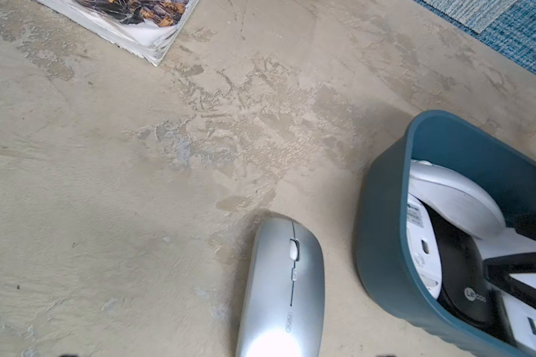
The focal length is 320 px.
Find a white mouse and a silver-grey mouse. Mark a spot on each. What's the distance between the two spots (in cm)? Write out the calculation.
White mouse: pixel (459, 200), depth ≈ 26.2 cm
Silver-grey mouse: pixel (282, 309), depth ≈ 20.4 cm
Difference in the image plane ≈ 16.5 cm
Depth difference = 26.2 - 20.4 = 5.8 cm
Total distance = √(difference in the image plane² + depth difference²) = √(16.5² + 5.8²) = 17.5 cm
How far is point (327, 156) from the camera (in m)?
0.293
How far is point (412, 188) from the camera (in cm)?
26.6
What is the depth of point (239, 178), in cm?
25.7
